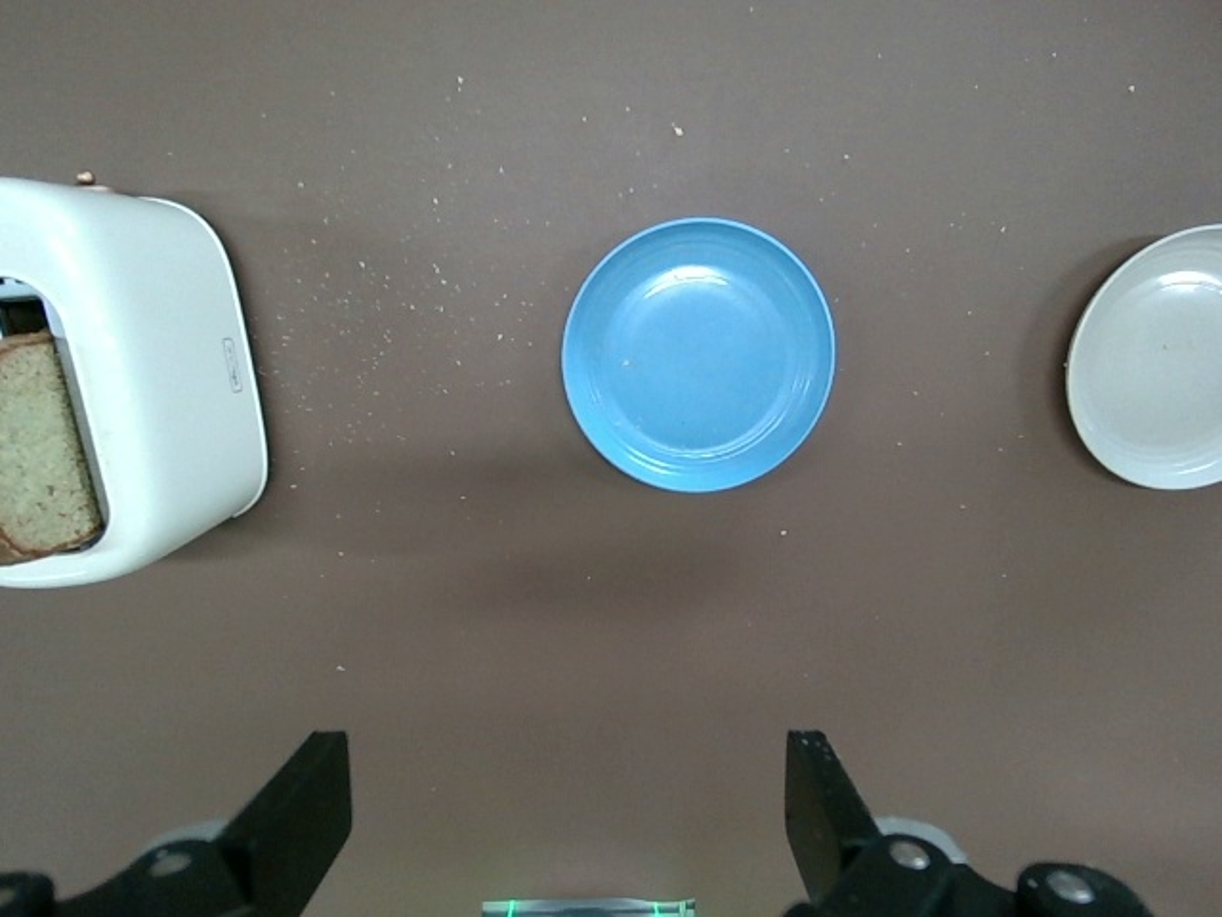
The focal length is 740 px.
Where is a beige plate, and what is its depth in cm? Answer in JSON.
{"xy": [1158, 358], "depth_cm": 56.2}
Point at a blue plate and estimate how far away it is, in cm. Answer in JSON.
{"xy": [701, 354], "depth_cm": 55.4}
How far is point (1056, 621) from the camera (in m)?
0.62
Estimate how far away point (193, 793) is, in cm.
63.8
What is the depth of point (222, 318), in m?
0.50
